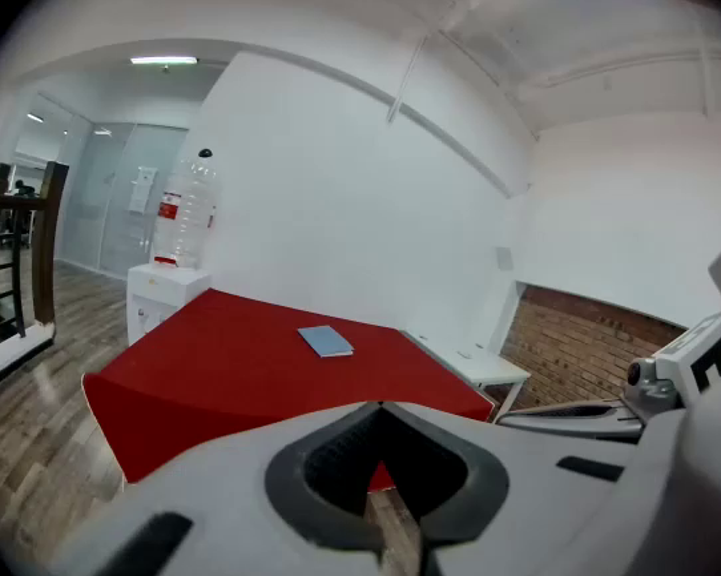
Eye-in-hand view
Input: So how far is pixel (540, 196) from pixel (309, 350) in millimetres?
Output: 2189 mm
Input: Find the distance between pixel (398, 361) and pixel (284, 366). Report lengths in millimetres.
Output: 482 mm
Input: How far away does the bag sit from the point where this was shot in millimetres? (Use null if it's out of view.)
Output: null
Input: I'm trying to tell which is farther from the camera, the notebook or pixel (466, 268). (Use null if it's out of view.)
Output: Pixel (466, 268)
